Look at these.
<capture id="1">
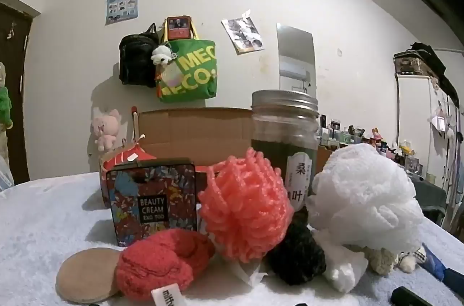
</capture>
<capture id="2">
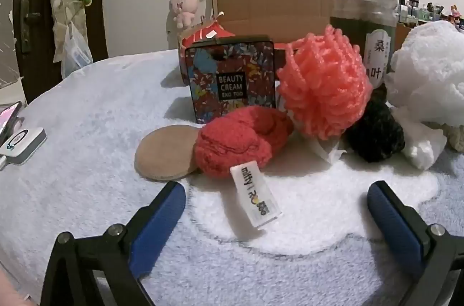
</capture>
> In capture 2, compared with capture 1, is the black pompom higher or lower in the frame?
higher
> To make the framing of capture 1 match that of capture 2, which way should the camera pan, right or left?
left
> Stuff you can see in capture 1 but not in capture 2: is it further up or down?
up
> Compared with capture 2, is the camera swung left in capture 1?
no
